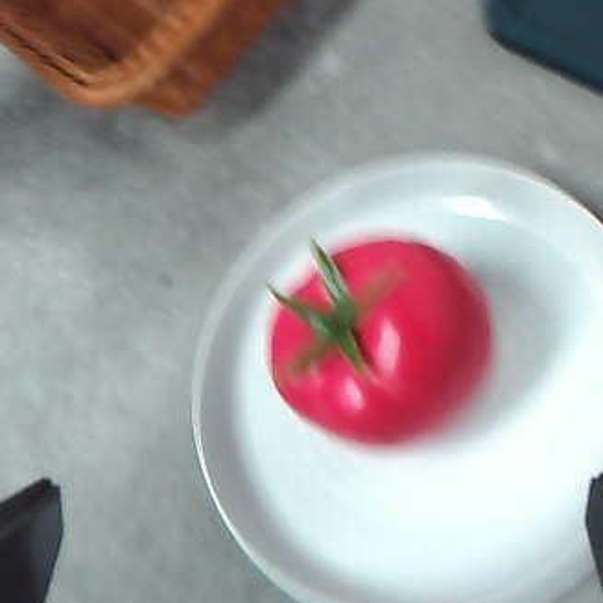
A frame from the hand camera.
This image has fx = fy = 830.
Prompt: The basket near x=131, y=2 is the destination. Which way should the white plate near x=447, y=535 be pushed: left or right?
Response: Left.

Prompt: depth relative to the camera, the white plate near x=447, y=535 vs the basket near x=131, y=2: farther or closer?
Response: Closer.

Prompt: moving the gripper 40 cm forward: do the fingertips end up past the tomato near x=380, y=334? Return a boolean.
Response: True

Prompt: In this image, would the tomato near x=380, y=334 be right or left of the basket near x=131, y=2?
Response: Right.

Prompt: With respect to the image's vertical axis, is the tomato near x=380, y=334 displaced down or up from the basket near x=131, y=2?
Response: Down.

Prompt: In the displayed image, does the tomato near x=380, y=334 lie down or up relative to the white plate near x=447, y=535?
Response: Up.

